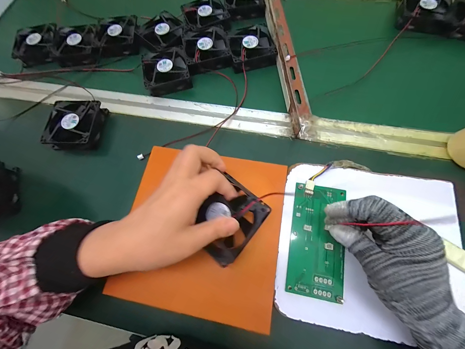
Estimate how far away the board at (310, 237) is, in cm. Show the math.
Opposite edges: (325, 186), (314, 298)
True span: about 13.9 cm
Span in pixels = sqrt((325 - 314)^2 + (298 - 186)^2) = 113 px
Focal length: about 200 px
Distance = focal length * true span / span in pixels = 200 * 13.9 / 113 = 24.6 cm
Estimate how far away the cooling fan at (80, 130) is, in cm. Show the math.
Opposite edges: (45, 125), (105, 125)
True span: about 9.8 cm
Span in pixels = 105 - 45 = 60 px
Distance = focal length * true span / span in pixels = 200 * 9.8 / 60 = 32.7 cm
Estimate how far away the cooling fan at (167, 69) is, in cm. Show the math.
Opposite edges: (143, 78), (187, 66)
True span: about 8.4 cm
Span in pixels = sqrt((187 - 143)^2 + (78 - 66)^2) = 46 px
Distance = focal length * true span / span in pixels = 200 * 8.4 / 46 = 36.5 cm
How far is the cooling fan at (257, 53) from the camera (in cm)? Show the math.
Opposite edges: (231, 54), (275, 45)
True span: about 8.2 cm
Span in pixels = sqrt((275 - 231)^2 + (54 - 45)^2) = 45 px
Distance = focal length * true span / span in pixels = 200 * 8.2 / 45 = 36.4 cm
